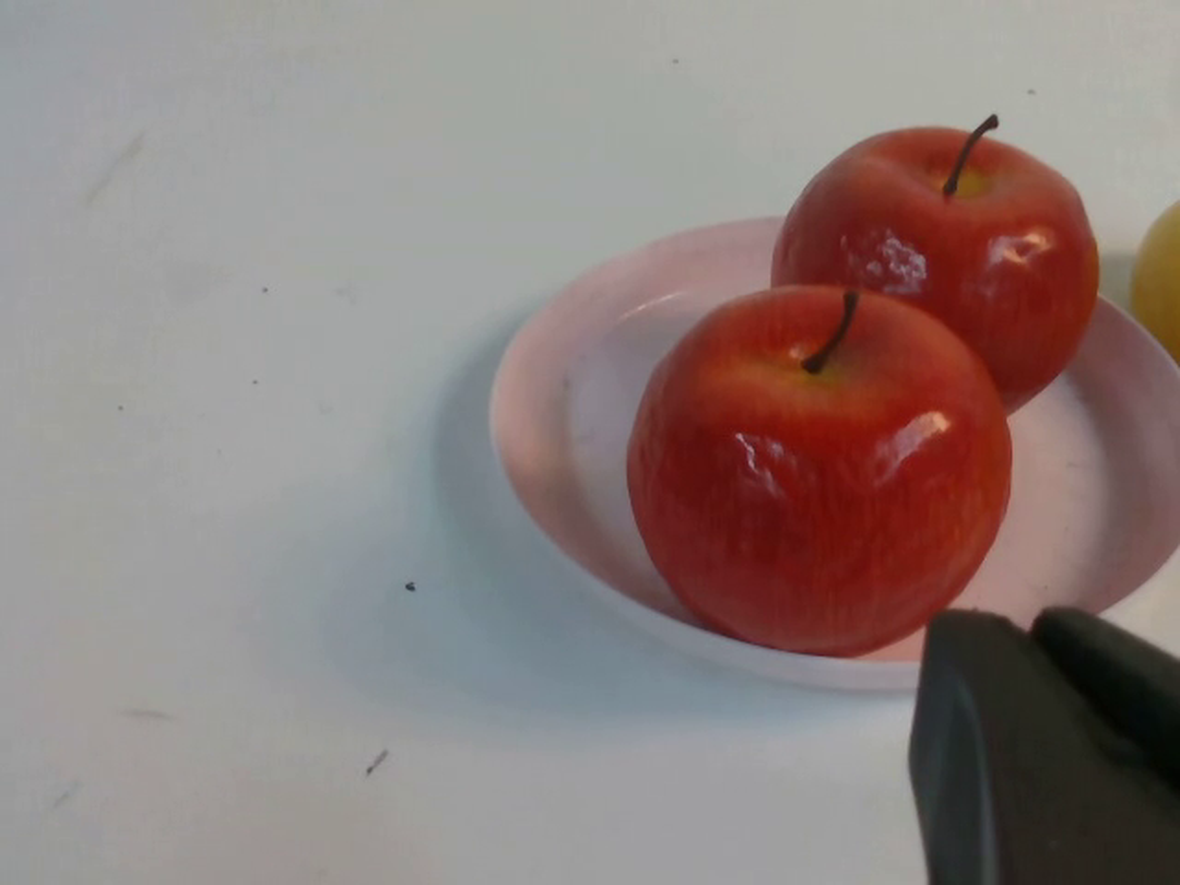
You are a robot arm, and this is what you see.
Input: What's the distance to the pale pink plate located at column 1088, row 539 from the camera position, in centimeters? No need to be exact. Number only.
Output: 29
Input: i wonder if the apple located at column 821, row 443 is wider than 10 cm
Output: No.
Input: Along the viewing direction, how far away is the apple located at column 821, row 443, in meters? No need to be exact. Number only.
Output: 0.21
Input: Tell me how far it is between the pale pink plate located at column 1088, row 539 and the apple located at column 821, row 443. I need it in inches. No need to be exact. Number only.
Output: 4
